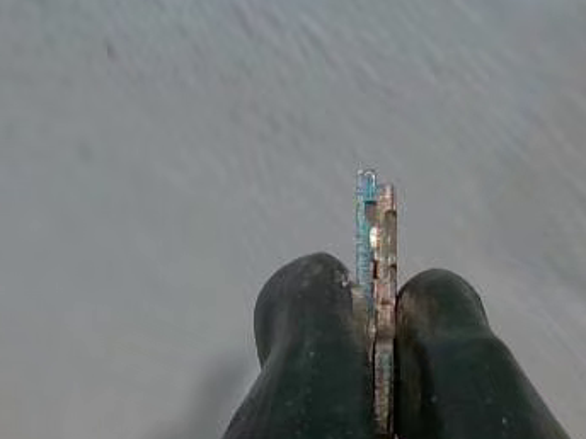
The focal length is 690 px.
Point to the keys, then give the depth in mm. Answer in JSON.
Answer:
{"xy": [373, 244], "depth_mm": 106}

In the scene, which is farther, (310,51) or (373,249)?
(310,51)

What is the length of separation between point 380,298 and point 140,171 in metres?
0.099

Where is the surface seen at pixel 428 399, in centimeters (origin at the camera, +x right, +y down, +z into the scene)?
(1.4, 1.9, 7.0)

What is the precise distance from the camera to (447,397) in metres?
0.068

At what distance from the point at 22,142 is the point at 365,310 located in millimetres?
137

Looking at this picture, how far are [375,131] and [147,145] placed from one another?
2.50 inches

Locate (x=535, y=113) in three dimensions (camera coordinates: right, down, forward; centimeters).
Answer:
(4.3, -1.9, 12.2)

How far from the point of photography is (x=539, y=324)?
0.452ft

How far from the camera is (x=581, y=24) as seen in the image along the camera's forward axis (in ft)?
0.370

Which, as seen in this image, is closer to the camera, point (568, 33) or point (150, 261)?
point (568, 33)

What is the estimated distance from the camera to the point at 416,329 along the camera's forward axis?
8.4 cm

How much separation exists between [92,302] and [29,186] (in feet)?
0.126

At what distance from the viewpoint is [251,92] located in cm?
15.4

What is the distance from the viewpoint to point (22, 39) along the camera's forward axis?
0.595 feet

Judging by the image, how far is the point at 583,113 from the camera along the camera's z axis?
4.64 inches

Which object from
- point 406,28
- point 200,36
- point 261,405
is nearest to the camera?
point 261,405

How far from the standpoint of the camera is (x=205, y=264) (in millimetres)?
181
